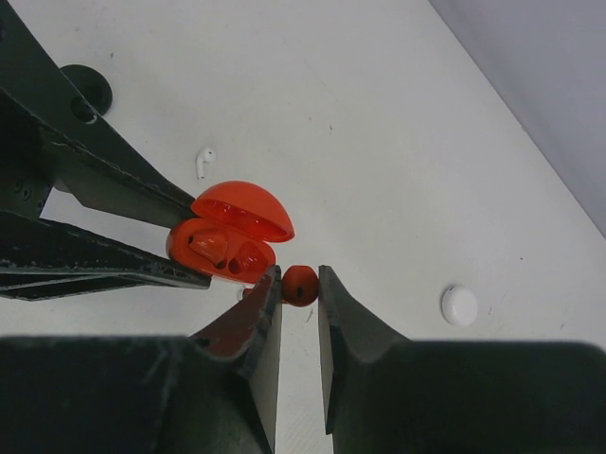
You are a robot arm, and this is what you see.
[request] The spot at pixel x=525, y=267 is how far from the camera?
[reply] 0.534 metres.
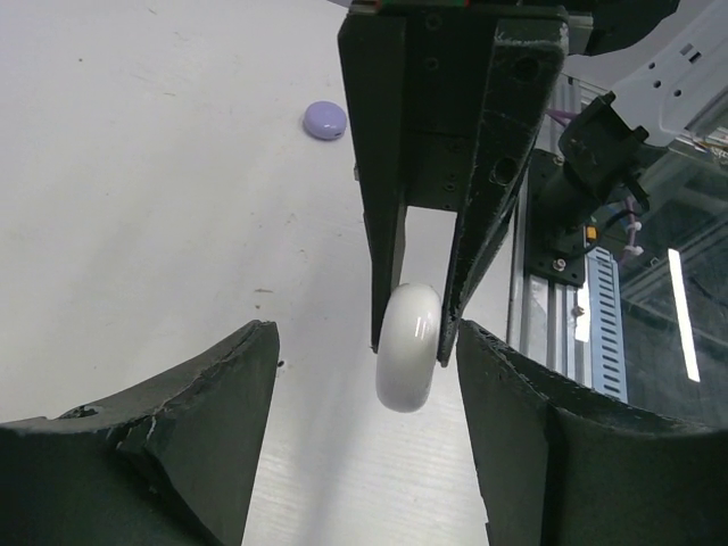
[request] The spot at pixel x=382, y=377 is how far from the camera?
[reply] 0.161 metres.
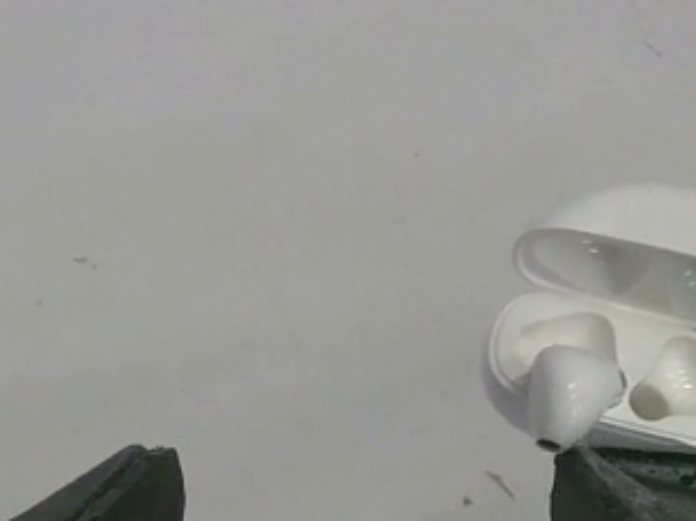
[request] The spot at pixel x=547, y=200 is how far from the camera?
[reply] 0.446 metres.
